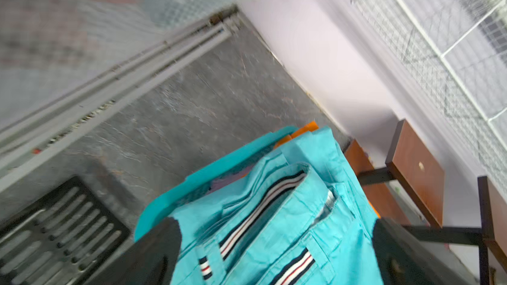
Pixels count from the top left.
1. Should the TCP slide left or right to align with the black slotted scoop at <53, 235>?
left
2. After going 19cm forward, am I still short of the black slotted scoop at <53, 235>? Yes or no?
no
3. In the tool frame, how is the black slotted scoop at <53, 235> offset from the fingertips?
left 25.1cm / down 13.6cm / forward 8.6cm
